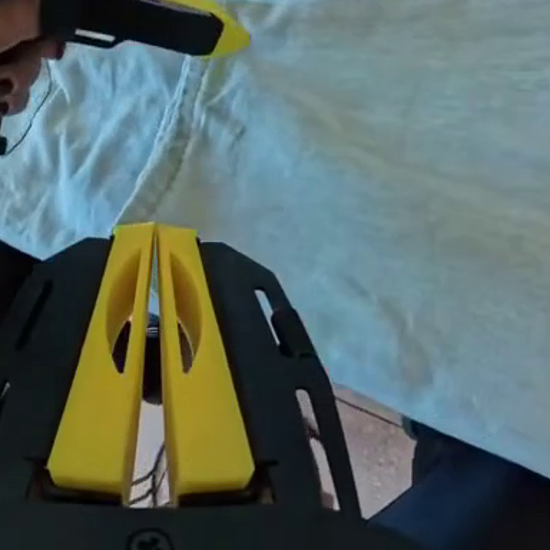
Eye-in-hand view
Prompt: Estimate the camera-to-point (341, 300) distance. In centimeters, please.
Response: 27.9

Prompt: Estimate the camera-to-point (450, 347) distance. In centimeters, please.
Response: 25.2

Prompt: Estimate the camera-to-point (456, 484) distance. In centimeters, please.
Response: 29.0

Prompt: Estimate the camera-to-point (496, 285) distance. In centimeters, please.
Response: 24.9

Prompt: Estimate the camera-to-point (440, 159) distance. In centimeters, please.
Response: 27.4

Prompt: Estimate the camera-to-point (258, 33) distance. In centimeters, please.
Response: 34.5

